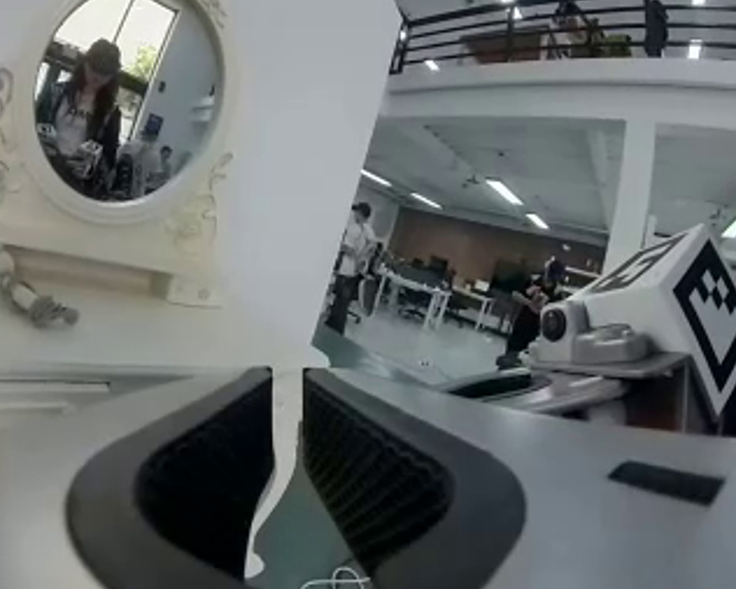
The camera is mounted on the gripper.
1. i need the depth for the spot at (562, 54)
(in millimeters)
It's about 2624 mm away.
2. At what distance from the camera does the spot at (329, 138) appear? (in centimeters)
I'd say 112.3 cm.
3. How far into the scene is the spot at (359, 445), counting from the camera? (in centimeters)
Roughly 9.4 cm from the viewpoint.
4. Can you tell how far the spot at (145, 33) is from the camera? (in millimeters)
567 mm or so.
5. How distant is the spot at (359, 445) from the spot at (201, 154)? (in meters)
It comes to 0.906 m.
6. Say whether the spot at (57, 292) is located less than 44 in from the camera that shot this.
yes
